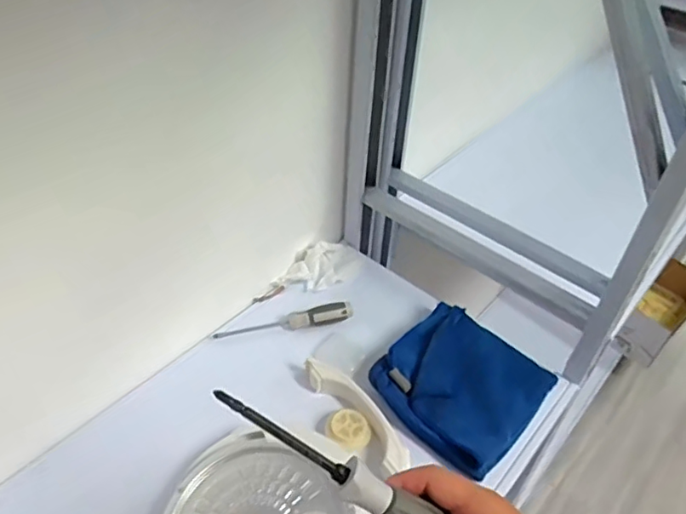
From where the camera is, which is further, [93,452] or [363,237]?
[363,237]

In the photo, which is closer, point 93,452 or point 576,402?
point 93,452

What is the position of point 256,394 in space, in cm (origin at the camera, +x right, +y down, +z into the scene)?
(-10.7, 17.0, 71.7)

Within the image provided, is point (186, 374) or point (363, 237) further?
point (363, 237)

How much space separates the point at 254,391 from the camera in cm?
71.9

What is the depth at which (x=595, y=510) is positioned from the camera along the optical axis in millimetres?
1919

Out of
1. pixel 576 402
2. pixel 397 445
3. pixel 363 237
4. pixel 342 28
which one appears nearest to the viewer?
pixel 397 445

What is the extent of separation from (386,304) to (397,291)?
3.7 cm

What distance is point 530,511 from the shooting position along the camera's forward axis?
1724mm

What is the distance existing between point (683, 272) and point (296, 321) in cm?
161.9

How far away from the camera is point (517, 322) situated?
1133 millimetres

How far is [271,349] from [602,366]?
1.405 metres

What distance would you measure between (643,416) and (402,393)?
1577 millimetres

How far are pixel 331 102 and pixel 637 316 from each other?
4.485 ft

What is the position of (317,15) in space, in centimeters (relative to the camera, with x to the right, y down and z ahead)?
(-3.1, -28.9, 69.3)

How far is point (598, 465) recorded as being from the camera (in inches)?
76.35

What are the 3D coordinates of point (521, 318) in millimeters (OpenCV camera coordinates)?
(345, 120, 1122)

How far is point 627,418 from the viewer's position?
6.322 feet

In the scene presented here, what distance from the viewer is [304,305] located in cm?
80.0

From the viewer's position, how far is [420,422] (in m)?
0.671

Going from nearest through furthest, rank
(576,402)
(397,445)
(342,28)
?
(397,445) < (342,28) < (576,402)

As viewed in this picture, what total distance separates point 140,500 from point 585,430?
1675 millimetres

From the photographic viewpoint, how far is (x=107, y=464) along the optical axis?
2.225 ft
